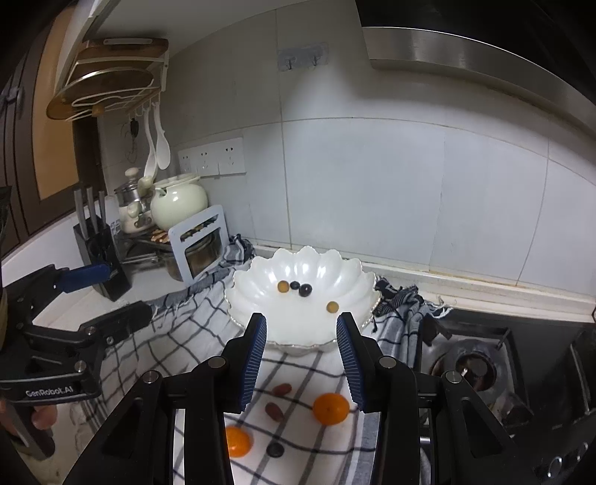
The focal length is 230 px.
How far does pixel (415, 175) lie from the point of view of this shot?
Answer: Maybe 0.384 m.
How far does pixel (298, 202) lie from the point of view of this shot?
Answer: Maybe 0.517 m.
How far does pixel (210, 183) lie from the point of view of this shot?
Answer: Maybe 0.588 m.
How far does pixel (218, 133) lie from the point of view of this shot?
Answer: Maybe 0.501 m.
